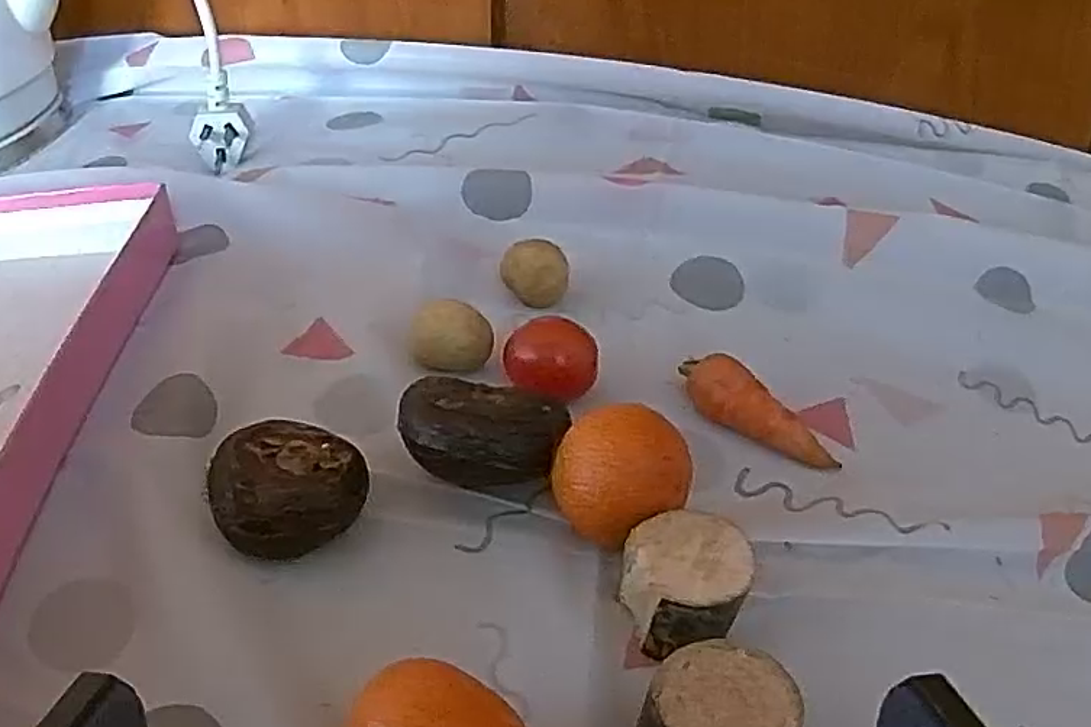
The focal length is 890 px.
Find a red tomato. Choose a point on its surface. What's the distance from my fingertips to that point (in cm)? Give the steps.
Where the fingertips would meet: at (513, 657), depth ≈ 12.9 cm
Red tomato: at (551, 355), depth ≈ 28.5 cm
Ahead = object depth - fingertip depth = 28.5 - 12.9 = 15.6 cm
Right of the fingertips ≈ 1.3 cm
Down from the fingertips ≈ -5.4 cm
Total distance = √(ahead² + right² + down²) = √(15.6² + 1.3² + (-5.4)²) = 16.6 cm
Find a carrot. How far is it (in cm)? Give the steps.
Location: (754, 409)
Edges: (691, 360), (800, 465)
Apparent size = √((800 - 691)² + (465 - 360)²) = 151 px
True size ≈ 5.0 cm
Distance = focal length · true size / apparent size = 890 · 5.0 / 151 = 29.5 cm
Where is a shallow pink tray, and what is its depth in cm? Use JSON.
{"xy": [49, 419], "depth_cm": 24.6}
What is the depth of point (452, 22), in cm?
50.6
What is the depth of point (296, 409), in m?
0.286
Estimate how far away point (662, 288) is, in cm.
35.2
